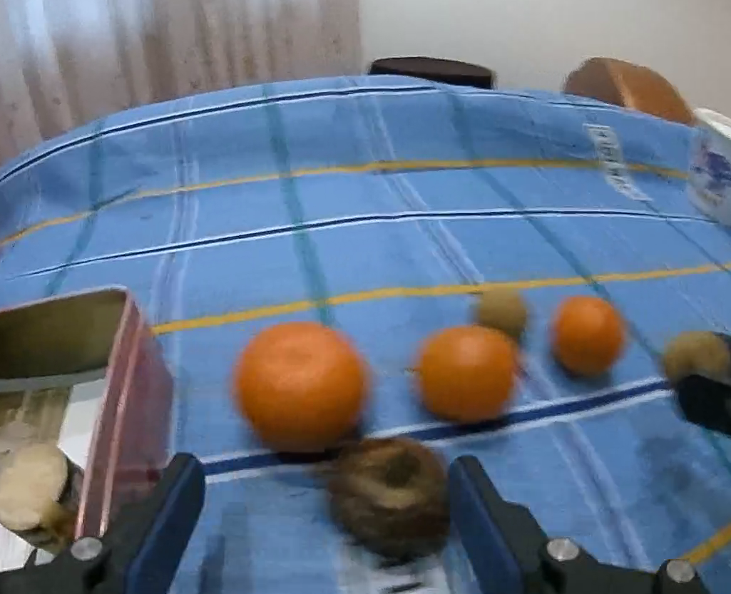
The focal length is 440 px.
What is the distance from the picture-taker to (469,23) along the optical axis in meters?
2.046

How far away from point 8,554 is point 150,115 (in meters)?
0.349

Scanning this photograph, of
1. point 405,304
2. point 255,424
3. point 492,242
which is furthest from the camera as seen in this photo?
point 492,242

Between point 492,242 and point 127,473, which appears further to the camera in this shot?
point 492,242

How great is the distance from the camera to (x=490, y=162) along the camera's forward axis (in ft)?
1.158

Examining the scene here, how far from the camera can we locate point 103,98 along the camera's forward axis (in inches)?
36.87

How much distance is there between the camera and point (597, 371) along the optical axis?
0.553ft

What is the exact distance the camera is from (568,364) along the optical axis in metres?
0.172

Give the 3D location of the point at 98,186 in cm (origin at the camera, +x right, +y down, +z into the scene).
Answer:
(-21.8, -10.0, 30.8)

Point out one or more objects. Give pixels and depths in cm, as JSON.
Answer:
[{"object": "dark wrinkled brown fruit", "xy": [390, 505], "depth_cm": 11.4}, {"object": "open tin box", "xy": [108, 427], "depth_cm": 10.8}, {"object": "small brown fruit", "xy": [502, 309], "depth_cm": 18.5}]

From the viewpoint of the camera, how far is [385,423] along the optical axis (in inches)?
6.19

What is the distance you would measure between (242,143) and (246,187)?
0.048 meters

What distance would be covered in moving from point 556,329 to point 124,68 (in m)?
1.259

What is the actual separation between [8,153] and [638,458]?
3.704 ft

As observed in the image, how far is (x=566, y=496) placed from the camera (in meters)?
0.131

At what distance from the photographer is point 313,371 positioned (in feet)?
0.450

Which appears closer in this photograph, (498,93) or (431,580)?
(431,580)

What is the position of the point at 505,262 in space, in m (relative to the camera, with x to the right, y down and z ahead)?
(0.081, -0.021, 0.242)
